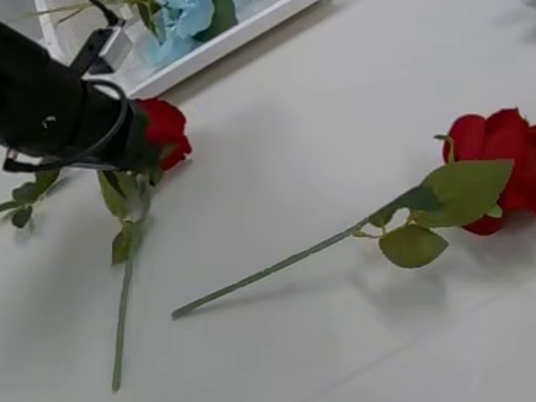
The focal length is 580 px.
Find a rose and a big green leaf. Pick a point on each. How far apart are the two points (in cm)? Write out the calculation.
Rose: pixel (168, 127), depth ≈ 60.0 cm
Big green leaf: pixel (405, 248), depth ≈ 38.9 cm
Difference across the image ≈ 20.8 cm
Depth difference = 60.0 − 38.9 = 21.1 cm
Distance = √(difference across the image² + depth difference²) = √(20.8² + 21.1²) = 29.6 cm
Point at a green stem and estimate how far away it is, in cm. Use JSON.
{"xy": [139, 227], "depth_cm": 58.5}
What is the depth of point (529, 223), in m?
0.410
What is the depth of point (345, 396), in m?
0.383
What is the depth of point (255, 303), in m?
0.466
